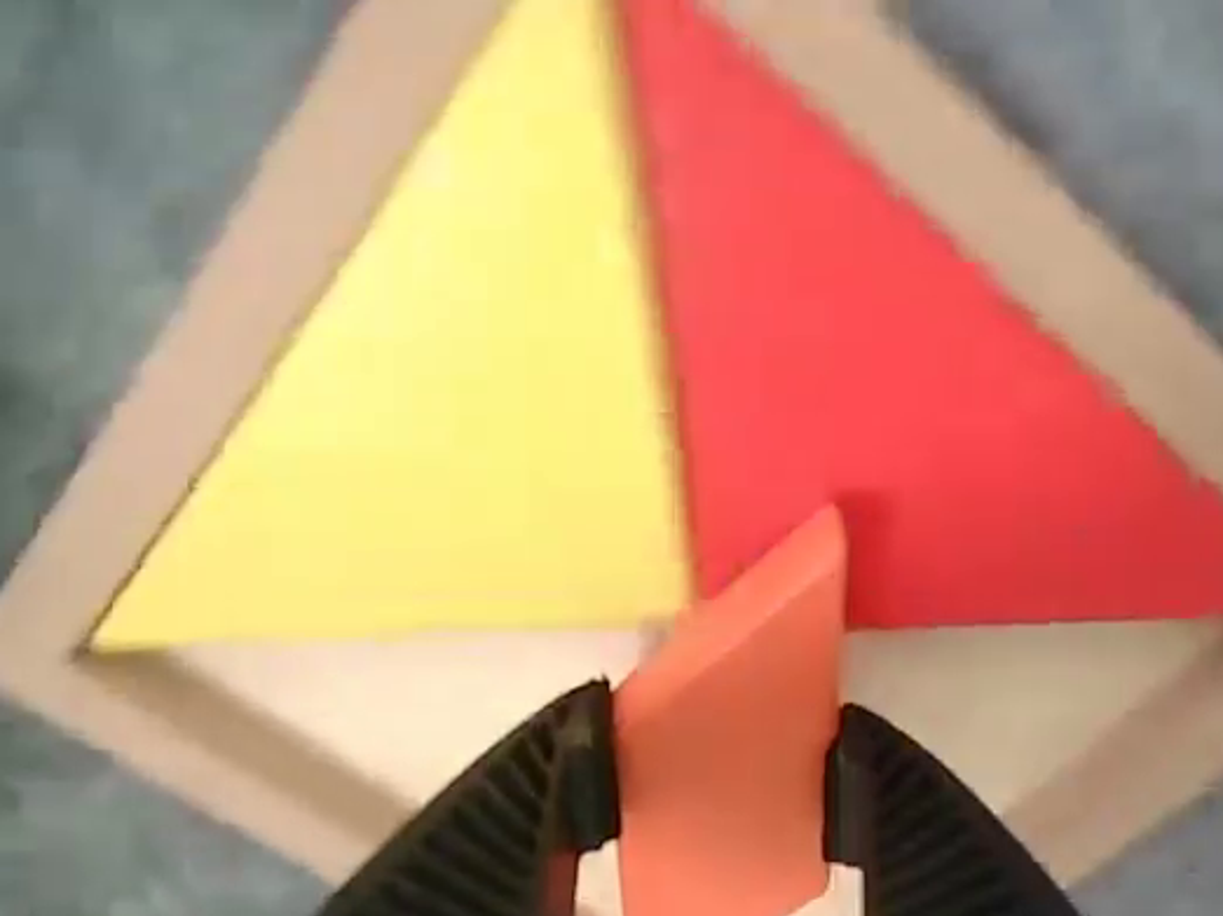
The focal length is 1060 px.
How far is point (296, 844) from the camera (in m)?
0.140
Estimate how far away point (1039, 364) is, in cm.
10.8
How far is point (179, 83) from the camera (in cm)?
10.7
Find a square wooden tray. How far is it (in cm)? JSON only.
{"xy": [1130, 286], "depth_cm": 10.6}
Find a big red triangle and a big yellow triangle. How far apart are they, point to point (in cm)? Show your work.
Big red triangle: pixel (891, 399), depth ≈ 11.0 cm
Big yellow triangle: pixel (446, 446), depth ≈ 11.3 cm
Offset across the image ≈ 4.7 cm
Depth offset = 11.3 − 11.0 = 0.3 cm
Distance = √(offset across the image² + depth offset²) = √(4.7² + 0.3²) = 4.7 cm
